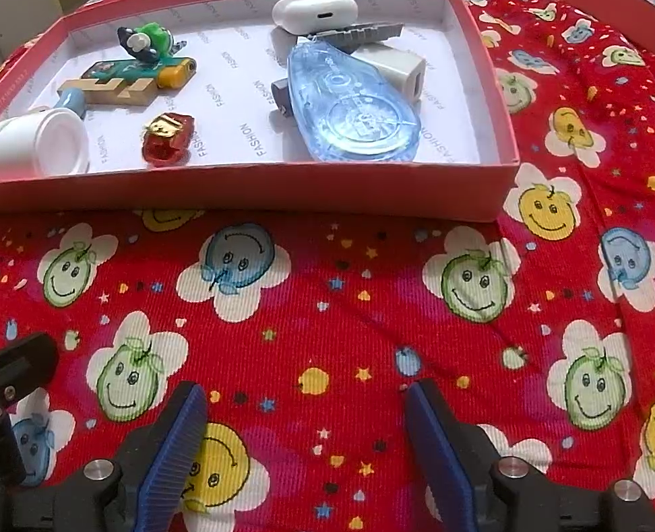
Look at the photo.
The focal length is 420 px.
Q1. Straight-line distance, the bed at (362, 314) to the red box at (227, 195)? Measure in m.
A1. approximately 0.062 metres

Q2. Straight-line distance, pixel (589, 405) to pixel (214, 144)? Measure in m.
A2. approximately 0.181 metres

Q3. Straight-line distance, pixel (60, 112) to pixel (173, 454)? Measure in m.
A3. approximately 0.152 metres

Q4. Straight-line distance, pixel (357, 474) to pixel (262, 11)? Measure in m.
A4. approximately 0.264 metres

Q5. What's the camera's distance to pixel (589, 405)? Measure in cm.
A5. approximately 11.3 centimetres

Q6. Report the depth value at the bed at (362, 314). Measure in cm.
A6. approximately 13.5 centimetres

